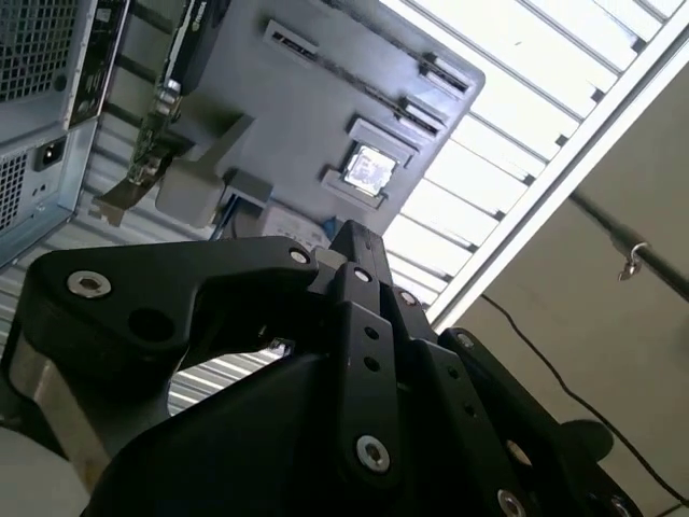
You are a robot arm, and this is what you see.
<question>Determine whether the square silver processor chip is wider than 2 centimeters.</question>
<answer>Yep.</answer>
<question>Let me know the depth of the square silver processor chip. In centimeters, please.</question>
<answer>Roughly 34.2 centimeters.</answer>
